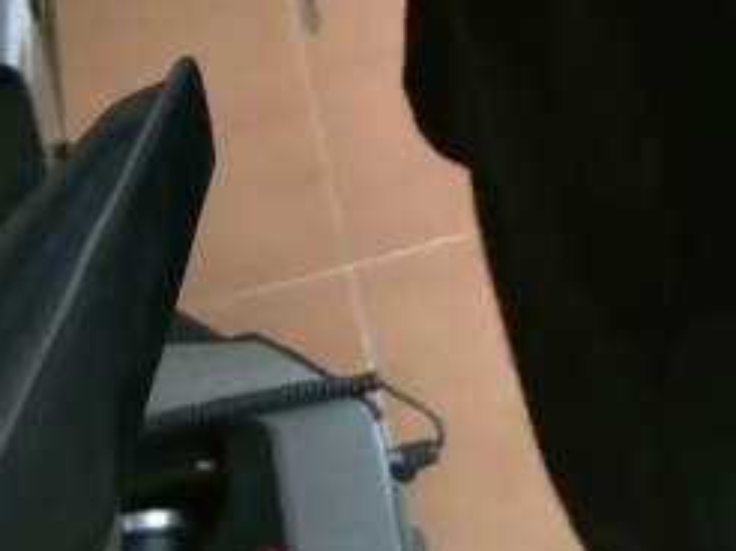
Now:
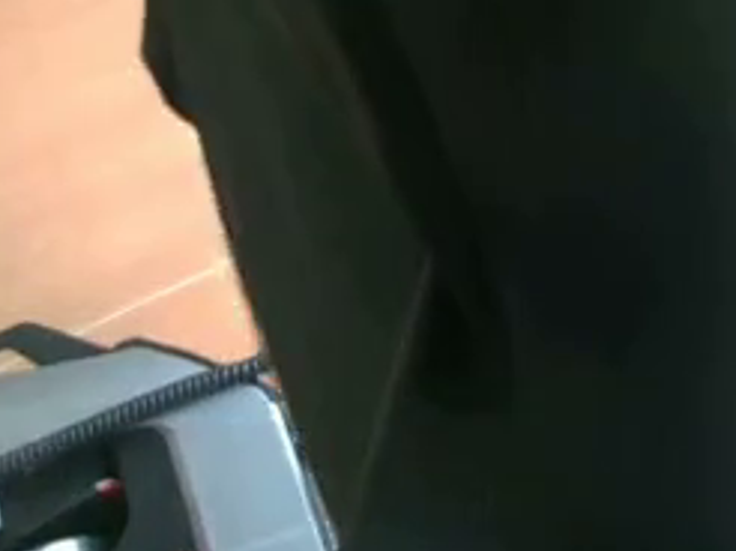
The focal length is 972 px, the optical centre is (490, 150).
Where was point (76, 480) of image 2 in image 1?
[182, 455]
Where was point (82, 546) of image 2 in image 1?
[175, 520]
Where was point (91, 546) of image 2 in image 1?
[184, 522]
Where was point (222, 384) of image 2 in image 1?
[332, 394]
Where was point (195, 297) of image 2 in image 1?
[315, 299]
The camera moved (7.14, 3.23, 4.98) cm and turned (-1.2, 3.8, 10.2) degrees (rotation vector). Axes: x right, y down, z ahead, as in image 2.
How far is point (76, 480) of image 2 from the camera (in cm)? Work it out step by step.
Same point in image 1: (182, 455)
Lens distortion: small
Without the rotation = (182, 455) rotated by (1.2, -3.8, -10.2) degrees = (171, 495)
Shift in x = 171 - 76 = 95 px
Pixels from centre = 171 - 490 = -319 px
Depth = (focal length * move right - pixels from centre * move ahead) / shift = (972 * 7.14 - (-319) * 4.98) / 95 = (6940.08 - (-1588.62)) / 95 = 8528.7 / 95 = 89.8 cm
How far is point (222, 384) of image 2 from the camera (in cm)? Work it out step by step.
Same point in image 1: (332, 394)
Lens distortion: small
Without the rotation = (332, 394) rotated by (1.2, -3.8, -10.2) degrees = (311, 405)
Shift in x = 311 - 222 = 89 px
Pixels from centre = 311 - 490 = -179 px
Depth = (focal length * move right - pixels from centre * move ahead) / shift = (972 * 7.14 - (-179) * 4.98) / 89 = (6940.08 - (-891.42)) / 89 = 7831.5 / 89 = 88.0 cm
